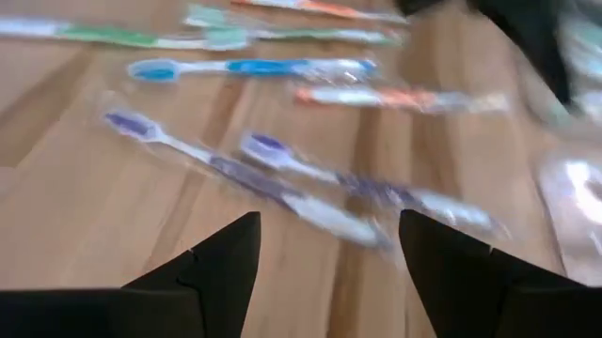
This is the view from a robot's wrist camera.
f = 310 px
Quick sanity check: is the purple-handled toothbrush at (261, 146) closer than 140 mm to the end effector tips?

yes

